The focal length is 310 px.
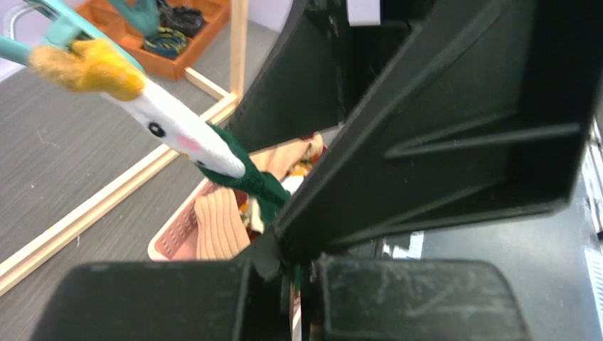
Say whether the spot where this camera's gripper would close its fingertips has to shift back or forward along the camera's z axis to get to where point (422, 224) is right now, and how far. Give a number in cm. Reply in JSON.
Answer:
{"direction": "back", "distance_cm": 6.7}

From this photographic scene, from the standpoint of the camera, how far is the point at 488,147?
7.9cm

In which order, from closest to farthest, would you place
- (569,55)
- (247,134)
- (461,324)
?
(461,324) → (569,55) → (247,134)

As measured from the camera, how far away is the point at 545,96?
0.255ft

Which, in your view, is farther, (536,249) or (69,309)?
(536,249)

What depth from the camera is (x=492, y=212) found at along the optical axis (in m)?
0.083

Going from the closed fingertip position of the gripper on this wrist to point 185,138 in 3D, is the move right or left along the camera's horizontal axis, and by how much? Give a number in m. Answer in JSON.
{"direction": "left", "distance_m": 0.034}

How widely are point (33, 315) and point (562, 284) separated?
2.781 feet

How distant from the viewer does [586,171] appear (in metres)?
0.767

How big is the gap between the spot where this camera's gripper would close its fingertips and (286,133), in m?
0.038

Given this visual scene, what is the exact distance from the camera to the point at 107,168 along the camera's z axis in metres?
0.517

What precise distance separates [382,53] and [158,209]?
46.0cm

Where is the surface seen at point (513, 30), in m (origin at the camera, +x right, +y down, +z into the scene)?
(0.049, -0.033, 0.070)

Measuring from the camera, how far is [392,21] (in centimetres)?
13.2

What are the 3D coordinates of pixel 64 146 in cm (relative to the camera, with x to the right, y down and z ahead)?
(-40.8, -4.4, 52.3)

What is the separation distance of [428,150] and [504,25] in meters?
0.032

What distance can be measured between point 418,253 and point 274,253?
1.707 feet

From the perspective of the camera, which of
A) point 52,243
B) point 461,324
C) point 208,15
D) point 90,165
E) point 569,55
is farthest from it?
point 208,15

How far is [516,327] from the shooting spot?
0.099 ft

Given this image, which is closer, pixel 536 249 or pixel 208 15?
pixel 536 249

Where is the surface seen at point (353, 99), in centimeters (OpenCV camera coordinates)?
(2.8, -3.9, 16.5)

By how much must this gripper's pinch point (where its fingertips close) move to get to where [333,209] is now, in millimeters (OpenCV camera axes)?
(11, -8, -73)

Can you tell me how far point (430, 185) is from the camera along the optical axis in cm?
8.1

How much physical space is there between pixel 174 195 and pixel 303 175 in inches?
8.82

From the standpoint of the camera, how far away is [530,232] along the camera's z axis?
2.042 feet

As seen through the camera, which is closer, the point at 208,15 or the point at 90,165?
the point at 90,165
